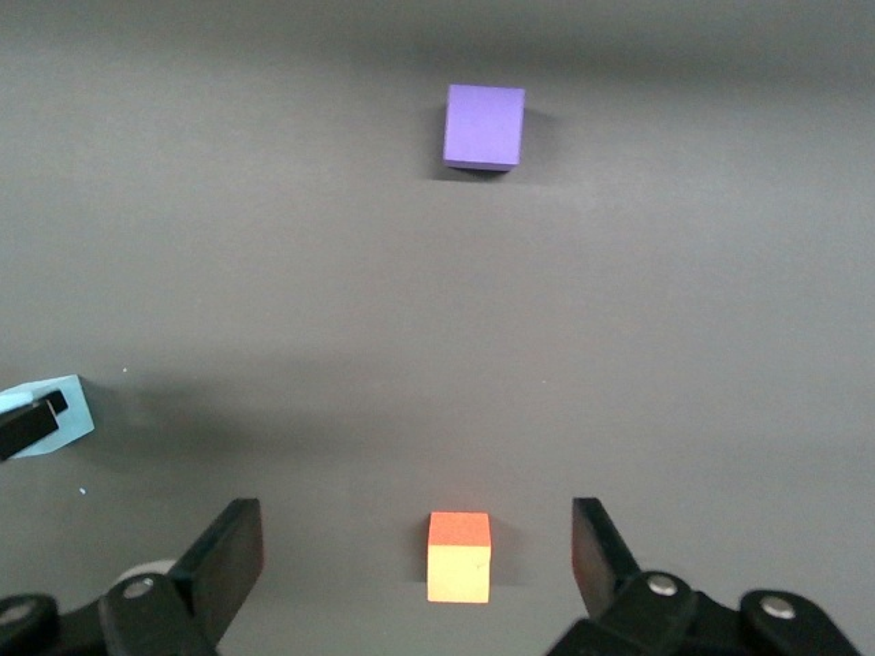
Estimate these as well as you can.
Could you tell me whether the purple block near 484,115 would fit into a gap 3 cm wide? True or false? false
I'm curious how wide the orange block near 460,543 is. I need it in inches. Around 2.3 in, I'd say.
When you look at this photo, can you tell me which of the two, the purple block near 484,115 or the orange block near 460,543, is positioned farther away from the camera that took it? The orange block, by depth.
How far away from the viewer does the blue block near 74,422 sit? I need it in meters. 0.525 m, roughly.
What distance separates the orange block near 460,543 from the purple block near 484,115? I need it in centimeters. Close to 39.0 cm.
